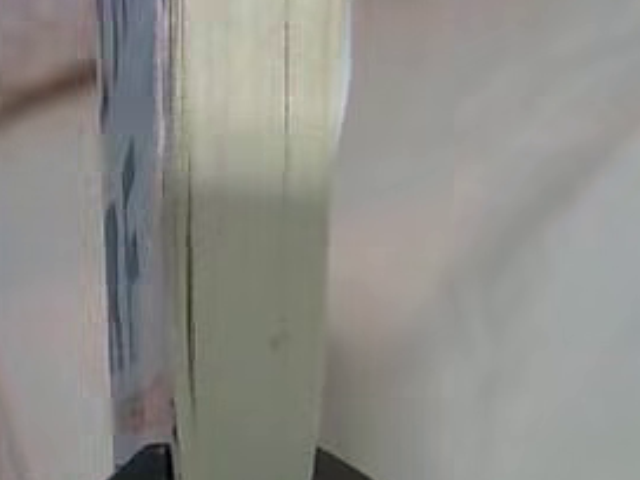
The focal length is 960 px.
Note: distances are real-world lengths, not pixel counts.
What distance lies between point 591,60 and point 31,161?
192mm

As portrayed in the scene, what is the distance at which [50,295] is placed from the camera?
301mm

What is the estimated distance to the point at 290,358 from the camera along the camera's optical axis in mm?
86

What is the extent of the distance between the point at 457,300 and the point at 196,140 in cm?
21.9

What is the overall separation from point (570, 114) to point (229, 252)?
10.60 inches

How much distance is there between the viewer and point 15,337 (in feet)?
0.97

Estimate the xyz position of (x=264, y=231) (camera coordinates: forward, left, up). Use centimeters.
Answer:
(8.7, 0.5, 0.1)

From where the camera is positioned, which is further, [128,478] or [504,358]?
[504,358]

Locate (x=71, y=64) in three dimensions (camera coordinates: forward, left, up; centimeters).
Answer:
(31.4, 8.1, 5.7)

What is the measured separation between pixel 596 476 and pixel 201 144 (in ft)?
0.70

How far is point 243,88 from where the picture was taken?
0.290 feet

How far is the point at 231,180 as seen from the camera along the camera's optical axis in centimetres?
8.7

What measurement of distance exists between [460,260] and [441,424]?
0.06 metres

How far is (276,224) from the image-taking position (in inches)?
3.44

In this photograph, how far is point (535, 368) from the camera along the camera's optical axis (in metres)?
0.28

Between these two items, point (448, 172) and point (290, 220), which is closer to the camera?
point (290, 220)

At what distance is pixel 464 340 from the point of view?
0.29 m

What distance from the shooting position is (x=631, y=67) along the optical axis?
34.8 cm

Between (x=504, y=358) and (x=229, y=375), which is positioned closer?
(x=229, y=375)

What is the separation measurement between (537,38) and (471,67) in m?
0.03

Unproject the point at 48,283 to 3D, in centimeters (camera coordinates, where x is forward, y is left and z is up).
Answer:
(30.3, 8.8, -1.4)
